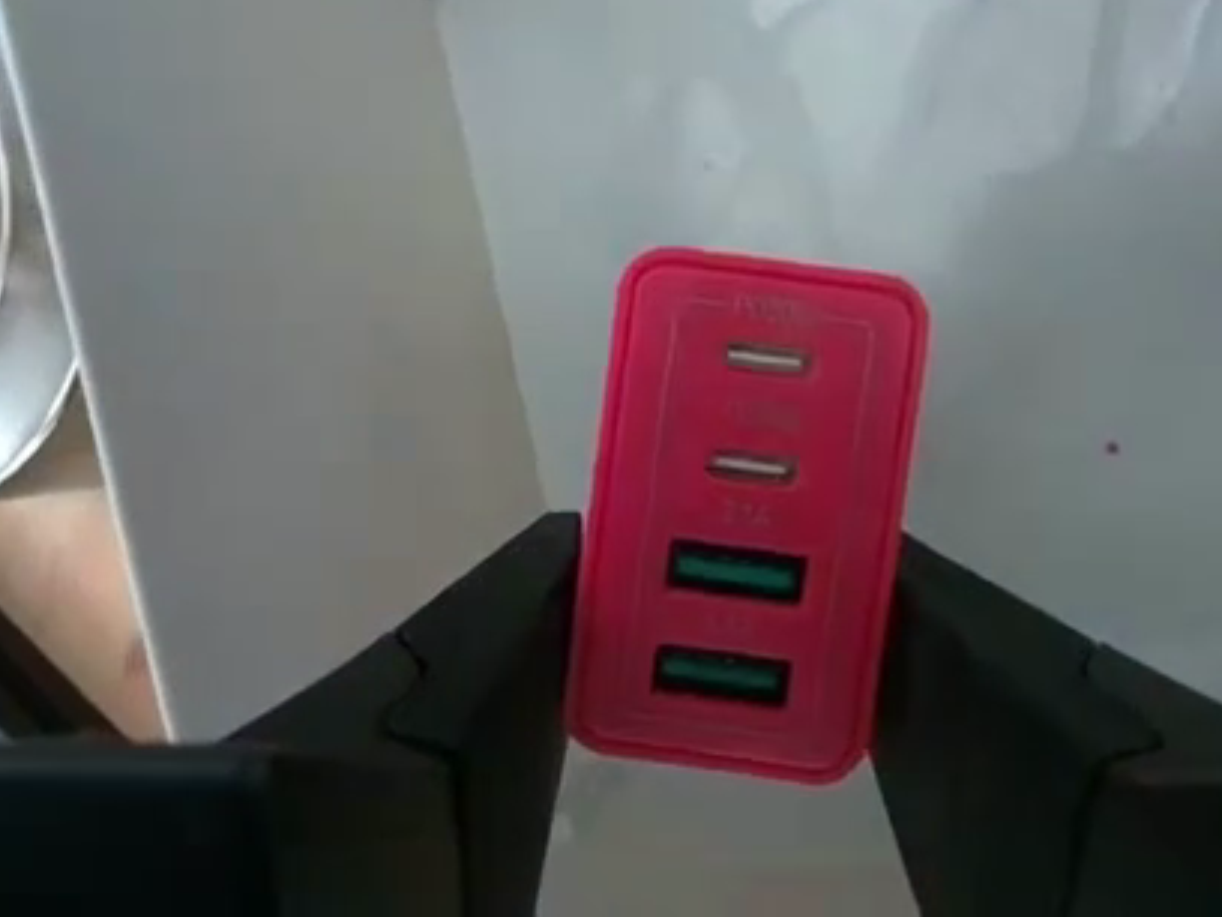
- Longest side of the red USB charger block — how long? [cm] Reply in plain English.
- About 4.6 centimetres, I think.
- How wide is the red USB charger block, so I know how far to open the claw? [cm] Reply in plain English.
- Close to 2.7 centimetres.
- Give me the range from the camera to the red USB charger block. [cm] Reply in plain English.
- I'd estimate 8.5 centimetres.
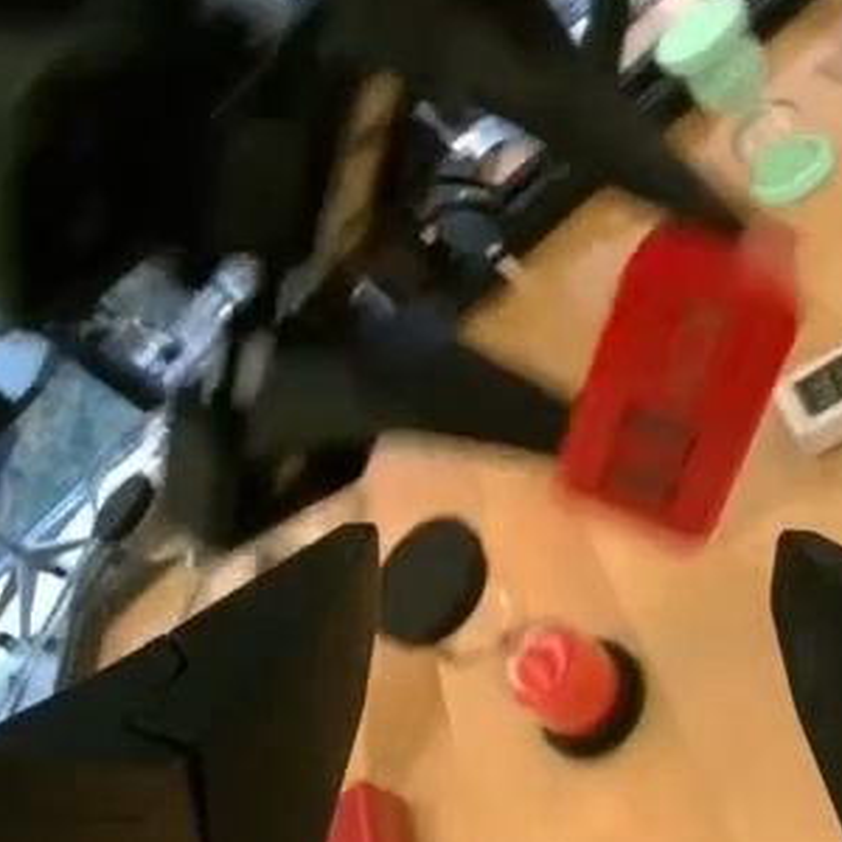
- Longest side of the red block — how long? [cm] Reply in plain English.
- About 5.0 centimetres, I think.
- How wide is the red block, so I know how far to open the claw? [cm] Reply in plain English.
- Close to 2.9 centimetres.
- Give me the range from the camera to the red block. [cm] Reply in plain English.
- I'd estimate 14.7 centimetres.
